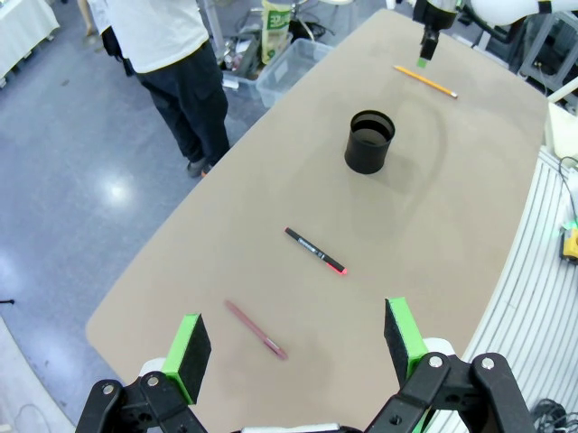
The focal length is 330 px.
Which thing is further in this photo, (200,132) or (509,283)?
(200,132)

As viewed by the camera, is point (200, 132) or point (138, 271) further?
point (200, 132)

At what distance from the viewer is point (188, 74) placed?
101.1cm

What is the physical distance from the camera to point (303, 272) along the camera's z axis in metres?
0.569

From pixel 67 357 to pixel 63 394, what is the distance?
0.223 m

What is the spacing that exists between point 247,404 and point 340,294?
248 millimetres

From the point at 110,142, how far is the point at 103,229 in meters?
0.633

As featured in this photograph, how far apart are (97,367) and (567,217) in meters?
2.077

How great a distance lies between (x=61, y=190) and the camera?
70.20 inches

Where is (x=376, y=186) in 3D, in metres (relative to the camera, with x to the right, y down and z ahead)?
(0.164, -0.072, 0.626)

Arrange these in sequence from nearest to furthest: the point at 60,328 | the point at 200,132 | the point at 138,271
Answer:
the point at 138,271 → the point at 200,132 → the point at 60,328

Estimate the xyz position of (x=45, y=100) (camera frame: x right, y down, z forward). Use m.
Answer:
(-2.180, -1.080, 2.149)

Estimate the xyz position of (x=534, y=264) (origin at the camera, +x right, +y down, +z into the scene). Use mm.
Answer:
(627, 109, 682)

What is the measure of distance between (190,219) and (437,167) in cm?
51.8

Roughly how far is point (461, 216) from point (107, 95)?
2.485m

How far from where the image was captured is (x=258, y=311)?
546mm

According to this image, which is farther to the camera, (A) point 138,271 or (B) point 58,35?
(B) point 58,35

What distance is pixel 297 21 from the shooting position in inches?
79.34

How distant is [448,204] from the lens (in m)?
0.606

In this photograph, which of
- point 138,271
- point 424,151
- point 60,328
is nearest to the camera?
point 138,271

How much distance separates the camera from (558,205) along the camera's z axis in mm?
736

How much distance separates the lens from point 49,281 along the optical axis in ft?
5.101

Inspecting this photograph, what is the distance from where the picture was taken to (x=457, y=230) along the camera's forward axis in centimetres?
58.4
